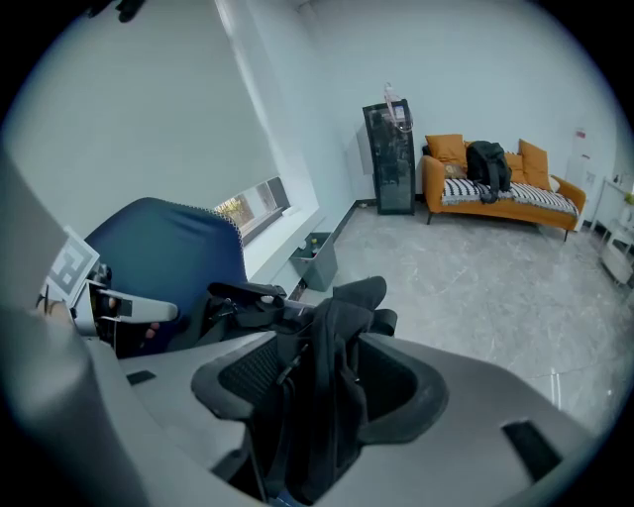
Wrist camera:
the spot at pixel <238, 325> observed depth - 24.1 centimetres
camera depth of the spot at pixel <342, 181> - 136.2 centimetres
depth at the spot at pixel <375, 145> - 104.9 centimetres
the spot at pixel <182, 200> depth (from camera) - 46.3 centimetres
